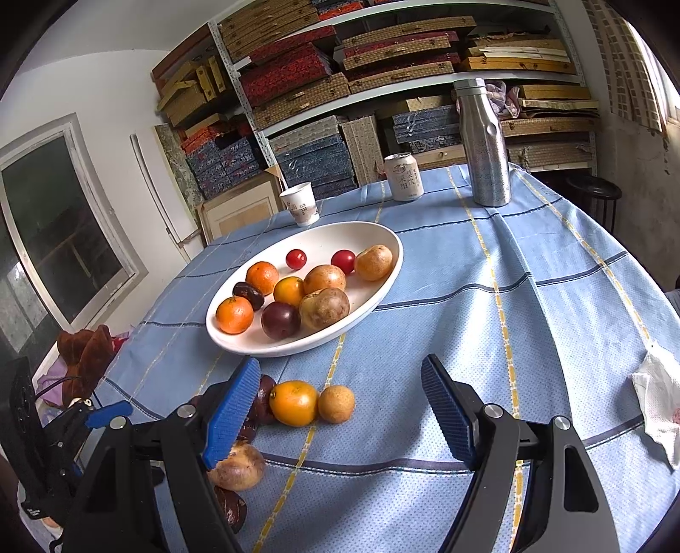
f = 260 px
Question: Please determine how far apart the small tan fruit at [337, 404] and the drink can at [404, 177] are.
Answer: About 417 mm, straight-line.

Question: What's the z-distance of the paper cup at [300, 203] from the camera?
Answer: I'd estimate 526 mm.

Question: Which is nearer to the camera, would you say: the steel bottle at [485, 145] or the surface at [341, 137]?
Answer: The steel bottle at [485, 145] is closer.

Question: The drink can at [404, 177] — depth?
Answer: Maybe 445 mm.

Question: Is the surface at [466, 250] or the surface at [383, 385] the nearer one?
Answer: The surface at [383, 385] is the nearer one.

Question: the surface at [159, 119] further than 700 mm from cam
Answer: Yes

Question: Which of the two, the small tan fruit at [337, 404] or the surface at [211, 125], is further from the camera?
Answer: The surface at [211, 125], it's more distant.

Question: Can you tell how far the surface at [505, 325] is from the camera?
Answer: It's roughly 187 mm from the lens.

